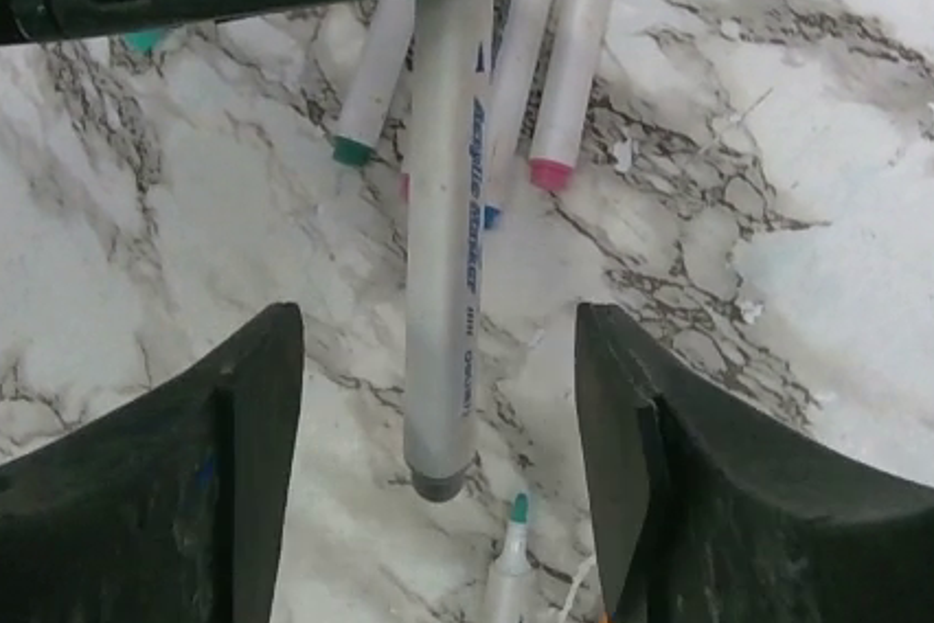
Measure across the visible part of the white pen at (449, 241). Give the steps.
Physical span ~ 1.2 cm
Endpoints: (409, 240), (479, 243)
Span in pixels = sqrt((479 - 409)**2 + (243 - 240)**2) = 70 px
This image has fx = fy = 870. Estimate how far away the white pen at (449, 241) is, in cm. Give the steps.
Distance from the camera = focal length * physical span / span in pixels = 870 * 1.2 / 70 = 14.9 cm
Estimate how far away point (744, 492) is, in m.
0.068
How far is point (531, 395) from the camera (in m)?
0.243
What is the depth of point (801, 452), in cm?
8.3
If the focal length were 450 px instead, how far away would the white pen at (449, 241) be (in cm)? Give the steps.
Distance from the camera = focal length * physical span / span in pixels = 450 * 1.2 / 70 = 7.7 cm
